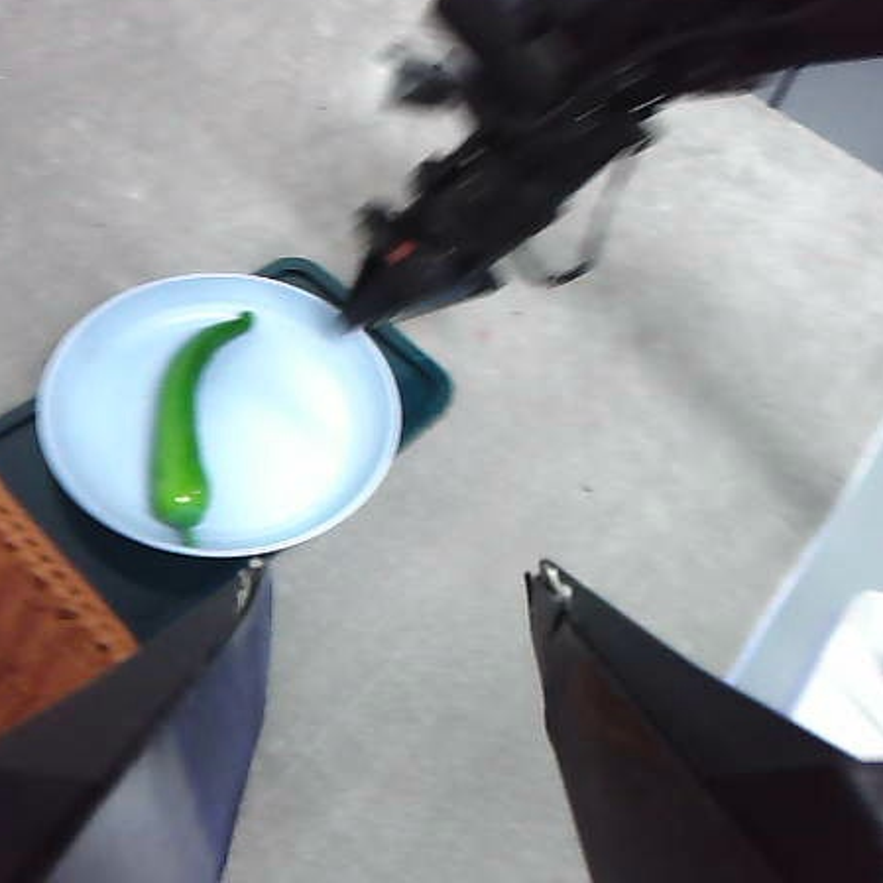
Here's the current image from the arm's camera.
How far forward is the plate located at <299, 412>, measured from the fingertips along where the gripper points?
Projected onto the approach axis, the distance from the fingertips to the plate located at <299, 412> comes to 40.0 cm.
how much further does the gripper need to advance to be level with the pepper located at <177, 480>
The along-axis distance from the fingertips to the pepper located at <177, 480> works out to 31.9 cm.
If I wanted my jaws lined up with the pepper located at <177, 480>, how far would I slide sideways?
To line the gripper up with the pepper located at <177, 480>, it needs to move 12.1 cm to the left.
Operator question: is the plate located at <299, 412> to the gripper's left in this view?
yep
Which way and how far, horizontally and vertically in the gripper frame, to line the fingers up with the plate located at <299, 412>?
To center the plate located at <299, 412> on the tool axis, the gripper moves 6.4 cm to the left and 12.1 cm down.
